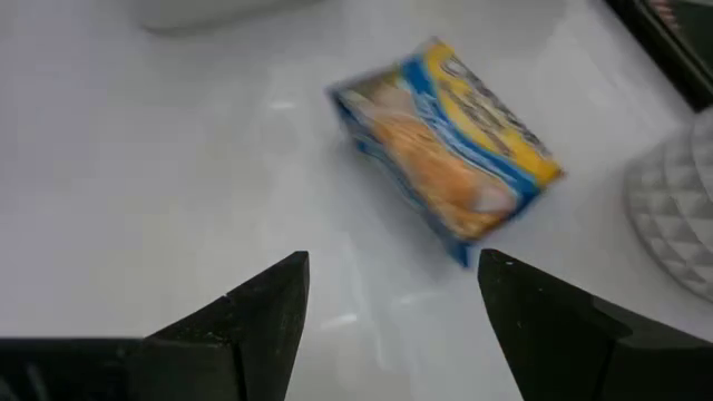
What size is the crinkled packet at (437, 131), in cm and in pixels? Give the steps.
Physical span ≈ 12.2 cm
Edge pixels: (384, 70), (512, 216)
Span in pixels = sqrt((512 - 384)^2 + (216 - 70)^2) = 194 px
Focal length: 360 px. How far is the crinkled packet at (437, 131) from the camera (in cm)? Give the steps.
Depth = focal length * physical span / span in pixels = 360 * 12.2 / 194 = 22.6 cm
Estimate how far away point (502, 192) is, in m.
0.210
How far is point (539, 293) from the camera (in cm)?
7.5
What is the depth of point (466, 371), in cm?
19.4
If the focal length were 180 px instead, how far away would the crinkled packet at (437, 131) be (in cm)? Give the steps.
Depth = focal length * physical span / span in pixels = 180 * 12.2 / 194 = 11.3 cm
